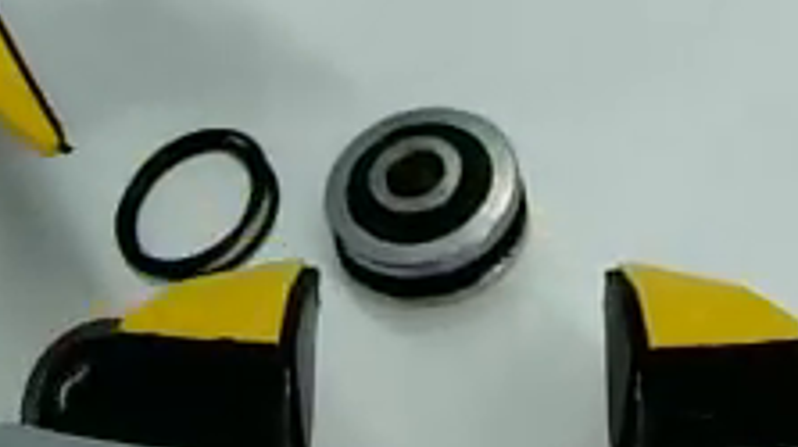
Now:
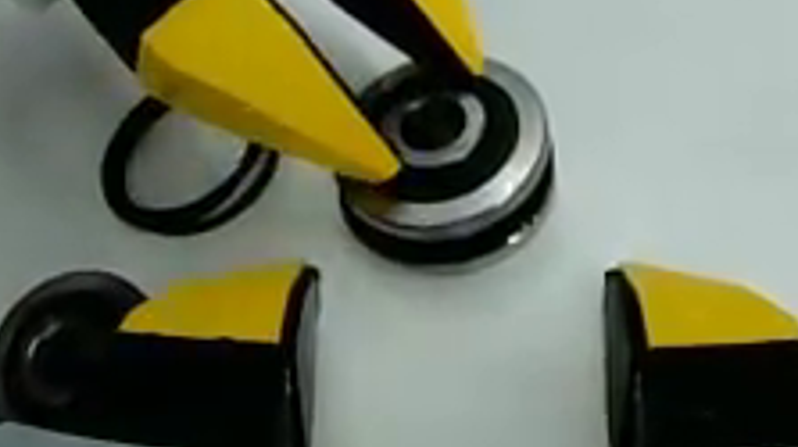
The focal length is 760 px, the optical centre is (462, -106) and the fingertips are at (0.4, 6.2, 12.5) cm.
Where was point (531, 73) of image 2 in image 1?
[502, 119]
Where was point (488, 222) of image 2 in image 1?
[468, 258]
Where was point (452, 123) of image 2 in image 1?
[432, 171]
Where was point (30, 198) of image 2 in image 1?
[48, 243]
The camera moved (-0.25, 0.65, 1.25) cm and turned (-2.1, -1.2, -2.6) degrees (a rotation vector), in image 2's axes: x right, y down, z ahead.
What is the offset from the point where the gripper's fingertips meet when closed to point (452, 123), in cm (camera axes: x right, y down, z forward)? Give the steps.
Same point in image 1: (432, 171)
Lens distortion: too large to triangulate
Estimated depth ~ 13.6 cm
Right of the camera = (x - centre x) * depth / focal length = (452 - 462) * 13.6 / 760 = -0.2 cm
Down from the camera = (y - centre y) * depth / focal length = (123 - (-106)) * 13.6 / 760 = 4.1 cm
From the fingertips = (right, down, depth) - fingertips = (-0.2, 4.1, 13.6) - (0.4, 6.2, 12.5) = (-0.6, -2.1, 1.1) cm
Between the fingers? no
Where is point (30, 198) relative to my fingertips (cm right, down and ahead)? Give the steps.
Same point in image 1: (48, 243)
Lens distortion: too large to triangulate
Estimated depth ~ 15.7 cm
Right of the camera ~ -10.8 cm
Down from the camera ~ 7.6 cm
From the fingertips = (right, down, depth) - fingertips = (-10.8, 7.6, 15.7) - (0.4, 6.2, 12.5) = (-11.2, 1.4, 3.2) cm
Between the fingers? no
